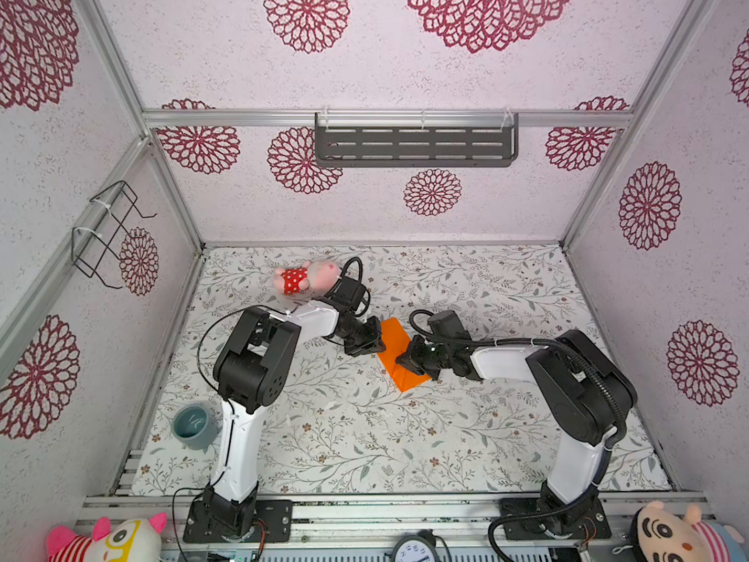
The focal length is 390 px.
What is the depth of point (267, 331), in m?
0.614
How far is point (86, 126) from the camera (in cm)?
78.3
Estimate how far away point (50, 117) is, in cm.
69.3
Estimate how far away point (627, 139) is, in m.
0.973
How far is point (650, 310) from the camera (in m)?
0.934
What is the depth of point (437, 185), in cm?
113.4
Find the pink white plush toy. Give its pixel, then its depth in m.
(136, 540), 0.672 m
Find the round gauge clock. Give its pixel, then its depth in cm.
(422, 547), 70.3 cm
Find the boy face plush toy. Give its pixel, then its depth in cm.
(660, 533), 66.8 cm
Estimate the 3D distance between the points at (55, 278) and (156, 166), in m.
0.466
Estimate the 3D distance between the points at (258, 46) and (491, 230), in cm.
83.5
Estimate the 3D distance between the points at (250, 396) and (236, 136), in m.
0.716
